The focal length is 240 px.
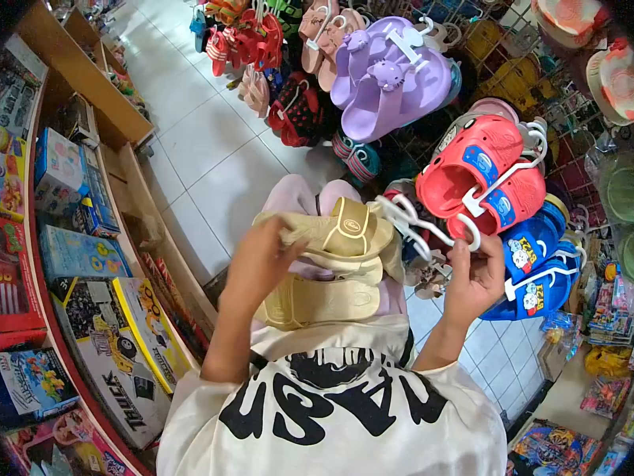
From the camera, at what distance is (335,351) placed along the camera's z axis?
316mm

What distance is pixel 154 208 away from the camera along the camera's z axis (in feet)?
2.571

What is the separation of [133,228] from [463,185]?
93.8 cm

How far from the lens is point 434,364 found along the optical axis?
275mm

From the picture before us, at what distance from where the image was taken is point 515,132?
0.710 ft

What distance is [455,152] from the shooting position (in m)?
0.270

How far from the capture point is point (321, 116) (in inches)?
27.17

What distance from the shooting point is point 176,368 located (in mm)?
361

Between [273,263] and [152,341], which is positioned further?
[152,341]

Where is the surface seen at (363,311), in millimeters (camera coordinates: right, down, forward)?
(80, 124, 398)

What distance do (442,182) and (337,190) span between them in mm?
225

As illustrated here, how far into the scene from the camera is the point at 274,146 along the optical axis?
1047 millimetres

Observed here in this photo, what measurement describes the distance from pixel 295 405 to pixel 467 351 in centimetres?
114.7

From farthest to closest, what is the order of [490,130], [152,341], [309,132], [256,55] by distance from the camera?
[309,132] → [256,55] → [152,341] → [490,130]

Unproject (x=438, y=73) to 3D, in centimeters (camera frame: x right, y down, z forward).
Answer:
(18.4, -25.2, 27.4)

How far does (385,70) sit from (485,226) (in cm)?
26.8

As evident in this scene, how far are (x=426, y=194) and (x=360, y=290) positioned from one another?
0.642 feet

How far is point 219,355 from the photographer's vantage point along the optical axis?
0.892 ft

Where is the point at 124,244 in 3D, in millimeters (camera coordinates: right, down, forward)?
(-467, 12, 455)

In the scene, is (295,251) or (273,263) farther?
(295,251)

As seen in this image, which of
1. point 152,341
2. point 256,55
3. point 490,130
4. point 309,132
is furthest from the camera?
point 309,132

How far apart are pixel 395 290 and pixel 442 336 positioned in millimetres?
192

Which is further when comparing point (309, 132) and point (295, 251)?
point (309, 132)
